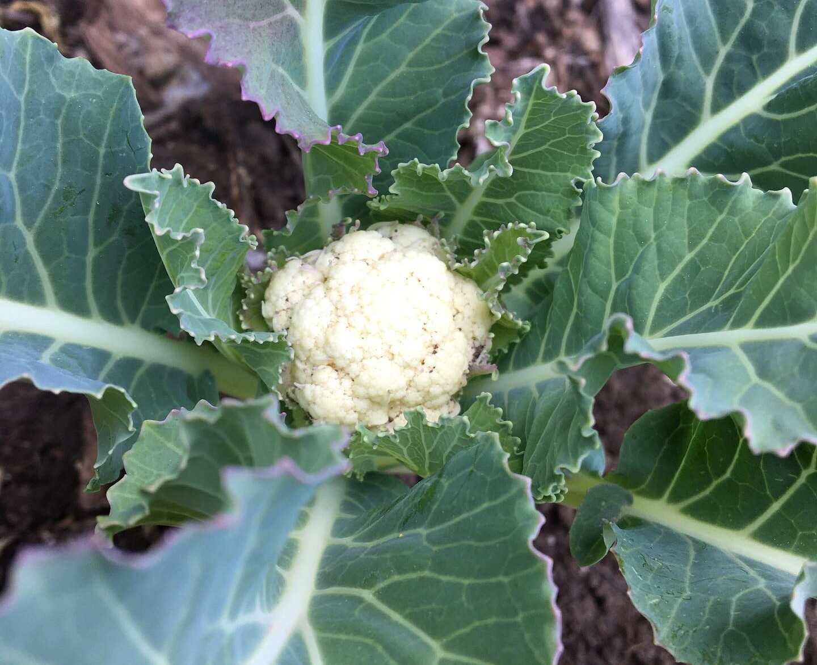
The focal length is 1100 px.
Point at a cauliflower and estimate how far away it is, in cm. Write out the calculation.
Location: (378, 326)
Opposite edges: (268, 323), (487, 331)
Apparent size = sqrt((487 - 268)^2 + (331 - 323)^2) = 219 px
True size ≈ 8.9 cm
Distance from the camera = focal length * true size / apparent size = 1100 * 8.9 / 219 = 44.7 cm
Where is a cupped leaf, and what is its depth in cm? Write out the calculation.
Location: (202, 456)
Opposite edges: (109, 493), (337, 427)
Apparent size = sqrt((337 - 109)^2 + (493 - 427)^2) = 237 px
True size ≈ 7.2 cm
Distance from the camera = focal length * true size / apparent size = 1100 * 7.2 / 237 = 33.4 cm
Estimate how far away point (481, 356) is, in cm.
46.5
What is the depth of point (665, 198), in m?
0.399
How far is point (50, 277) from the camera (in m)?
0.437
